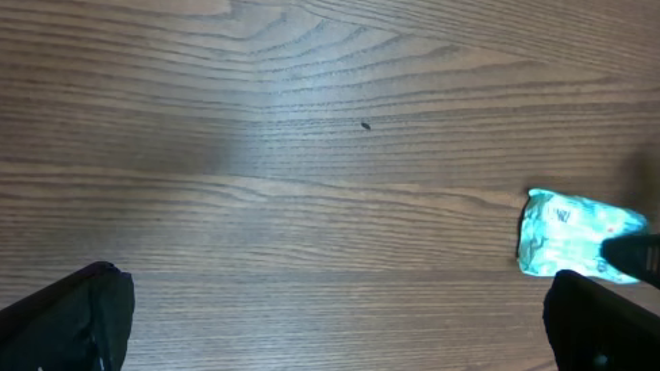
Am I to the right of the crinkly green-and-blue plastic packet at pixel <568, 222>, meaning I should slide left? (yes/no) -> no
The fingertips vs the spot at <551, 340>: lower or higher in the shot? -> The fingertips are higher in the shot.
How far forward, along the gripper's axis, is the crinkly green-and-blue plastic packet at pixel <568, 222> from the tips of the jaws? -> Roughly 25.0 cm ahead of the tips.
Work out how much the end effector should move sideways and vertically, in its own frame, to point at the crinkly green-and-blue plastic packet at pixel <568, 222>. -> Move 21.2 cm right and 17.4 cm down.
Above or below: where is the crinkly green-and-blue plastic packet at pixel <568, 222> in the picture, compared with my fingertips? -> In the picture, the crinkly green-and-blue plastic packet at pixel <568, 222> is above the fingertips.
